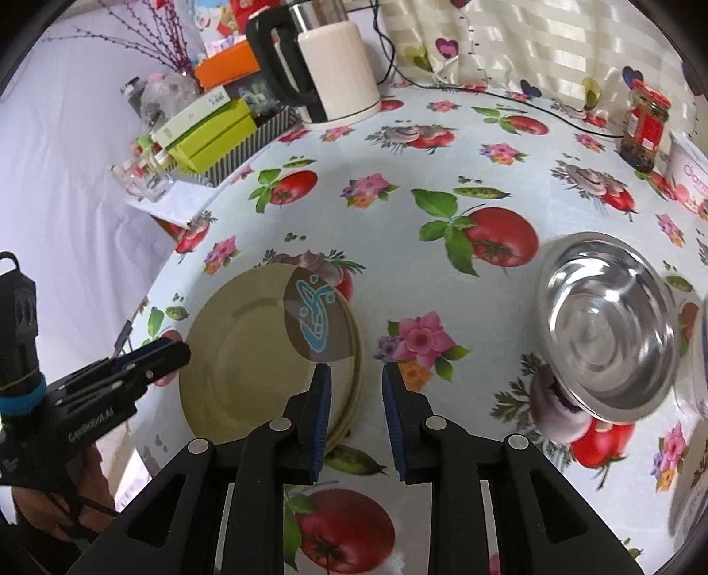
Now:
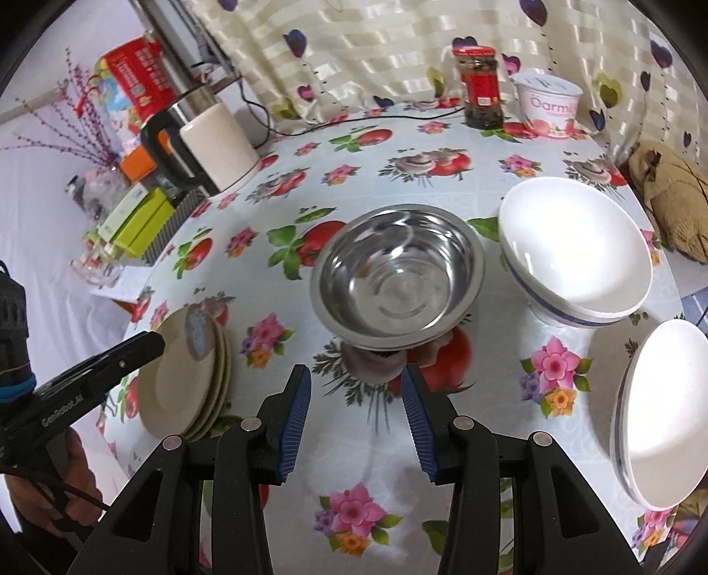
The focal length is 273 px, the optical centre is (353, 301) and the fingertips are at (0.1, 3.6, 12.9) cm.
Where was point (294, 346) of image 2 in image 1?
[466, 372]
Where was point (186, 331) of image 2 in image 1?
[287, 303]
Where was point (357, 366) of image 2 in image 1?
[543, 418]
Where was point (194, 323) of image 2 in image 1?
[306, 296]
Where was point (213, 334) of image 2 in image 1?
[344, 325]
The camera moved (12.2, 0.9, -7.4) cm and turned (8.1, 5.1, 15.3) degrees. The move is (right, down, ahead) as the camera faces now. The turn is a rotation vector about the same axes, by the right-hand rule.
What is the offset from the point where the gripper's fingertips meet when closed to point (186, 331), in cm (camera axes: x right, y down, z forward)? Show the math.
In image 1: (287, 303)
Lens distortion: too large to triangulate
Depth by eye ≈ 25.5 cm
Right of the camera ≈ -18.0 cm
Down from the camera ≈ 3.3 cm
Offset = (right, down, depth) − fingertips = (-18.0, 3.3, 25.5) − (0.1, 3.6, 12.9) = (-18.1, -0.3, 12.6) cm
Would the fingertips close on that exact spot? no
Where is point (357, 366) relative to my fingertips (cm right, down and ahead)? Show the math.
In image 1: (543, 418)
Lens distortion: too large to triangulate
Depth by eye ≈ 20.2 cm
Right of the camera ≈ 0.4 cm
Down from the camera ≈ 5.0 cm
Offset = (right, down, depth) − fingertips = (0.4, 5.0, 20.2) − (0.1, 3.6, 12.9) = (0.3, 1.4, 7.3) cm
Would the fingertips close on that exact spot? no
